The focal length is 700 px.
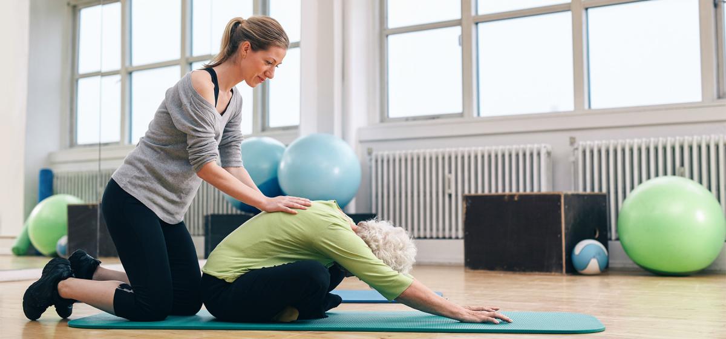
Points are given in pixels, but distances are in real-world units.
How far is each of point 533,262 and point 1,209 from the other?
3082mm

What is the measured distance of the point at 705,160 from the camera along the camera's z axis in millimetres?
4363

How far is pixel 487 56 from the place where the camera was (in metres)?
5.49

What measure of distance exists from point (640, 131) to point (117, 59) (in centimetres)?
350

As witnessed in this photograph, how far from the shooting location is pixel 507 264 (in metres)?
4.43

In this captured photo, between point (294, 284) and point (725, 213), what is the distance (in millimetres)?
3391

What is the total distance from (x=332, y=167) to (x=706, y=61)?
2576 millimetres

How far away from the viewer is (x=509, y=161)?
503 cm

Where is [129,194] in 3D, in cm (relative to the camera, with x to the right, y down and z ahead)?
(-71, 7, 213)

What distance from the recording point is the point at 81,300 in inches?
85.4

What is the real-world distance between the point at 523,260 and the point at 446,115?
1.62 m

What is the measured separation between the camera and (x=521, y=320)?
7.04 feet

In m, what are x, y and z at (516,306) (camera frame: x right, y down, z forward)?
(0.58, 0.52, 2.64)

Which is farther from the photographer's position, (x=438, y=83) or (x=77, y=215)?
(x=438, y=83)

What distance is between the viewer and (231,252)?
207cm

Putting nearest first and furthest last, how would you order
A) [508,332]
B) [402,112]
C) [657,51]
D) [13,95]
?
1. [508,332]
2. [13,95]
3. [657,51]
4. [402,112]

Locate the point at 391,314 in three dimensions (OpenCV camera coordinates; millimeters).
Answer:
(93, 478, 2316)

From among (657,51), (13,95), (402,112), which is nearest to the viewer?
(13,95)

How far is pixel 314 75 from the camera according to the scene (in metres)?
5.62

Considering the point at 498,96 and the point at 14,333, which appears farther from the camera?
the point at 498,96

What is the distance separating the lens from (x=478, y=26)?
18.1 ft

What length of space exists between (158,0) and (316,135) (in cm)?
153

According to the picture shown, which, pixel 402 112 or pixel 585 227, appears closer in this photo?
pixel 585 227
